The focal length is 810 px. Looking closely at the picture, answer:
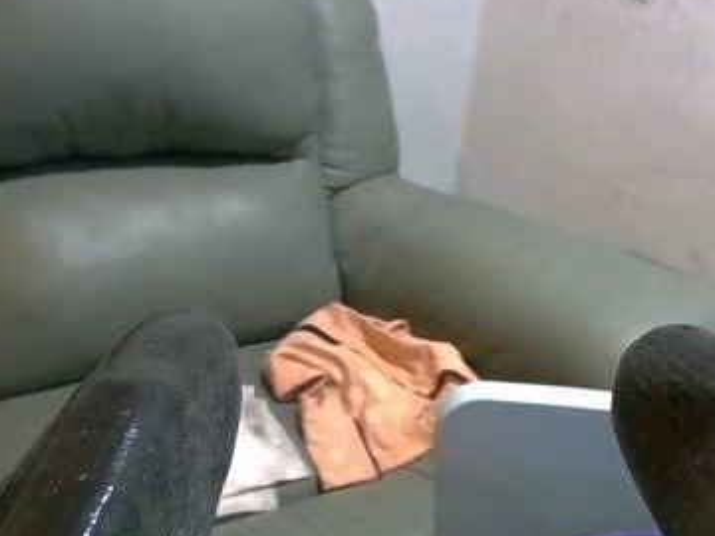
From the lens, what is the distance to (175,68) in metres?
0.975

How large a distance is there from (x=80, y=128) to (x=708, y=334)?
3.089 ft

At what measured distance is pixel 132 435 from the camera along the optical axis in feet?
0.225

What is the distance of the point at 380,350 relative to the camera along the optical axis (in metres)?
0.959

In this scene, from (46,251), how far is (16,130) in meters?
0.140

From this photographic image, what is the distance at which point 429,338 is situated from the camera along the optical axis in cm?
100.6

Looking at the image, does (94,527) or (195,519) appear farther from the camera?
(195,519)

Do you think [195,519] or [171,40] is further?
[171,40]

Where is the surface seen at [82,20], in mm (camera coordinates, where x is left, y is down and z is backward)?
(307, -277, -912)

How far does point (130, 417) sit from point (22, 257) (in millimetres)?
900

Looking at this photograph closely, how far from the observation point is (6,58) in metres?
0.882

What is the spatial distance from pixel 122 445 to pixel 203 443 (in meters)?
0.017

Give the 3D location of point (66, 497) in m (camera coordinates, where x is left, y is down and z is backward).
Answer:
(0.022, 0.018, -0.062)

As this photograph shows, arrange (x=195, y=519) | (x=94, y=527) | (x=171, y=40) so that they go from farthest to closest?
(x=171, y=40) → (x=195, y=519) → (x=94, y=527)

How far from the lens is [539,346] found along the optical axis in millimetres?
892

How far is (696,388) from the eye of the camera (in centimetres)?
8.1

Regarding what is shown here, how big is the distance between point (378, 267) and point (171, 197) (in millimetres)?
284

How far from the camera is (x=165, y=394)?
76 mm

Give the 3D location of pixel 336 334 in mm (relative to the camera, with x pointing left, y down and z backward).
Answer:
(24, 81, -980)

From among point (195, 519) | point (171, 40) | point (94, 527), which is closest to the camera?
point (94, 527)

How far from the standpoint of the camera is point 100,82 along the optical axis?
93.3 cm
